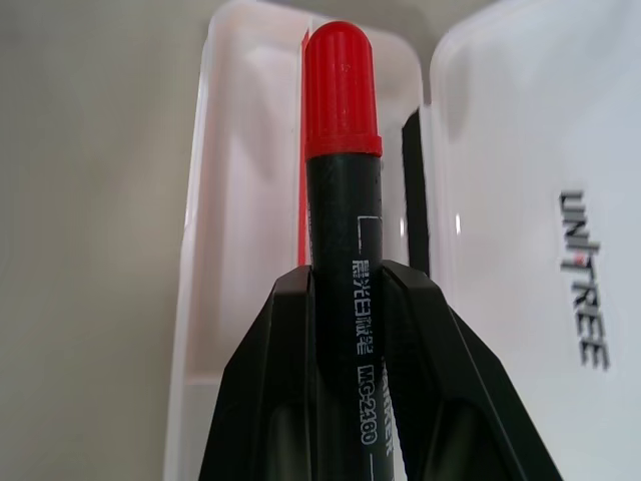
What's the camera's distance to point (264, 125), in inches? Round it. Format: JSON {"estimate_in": 6}
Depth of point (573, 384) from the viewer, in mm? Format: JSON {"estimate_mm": 114}
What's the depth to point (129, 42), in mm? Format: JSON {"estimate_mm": 149}
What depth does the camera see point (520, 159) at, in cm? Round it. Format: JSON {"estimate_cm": 13}
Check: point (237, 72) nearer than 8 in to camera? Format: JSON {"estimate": true}
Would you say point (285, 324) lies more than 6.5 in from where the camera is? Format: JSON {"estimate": false}
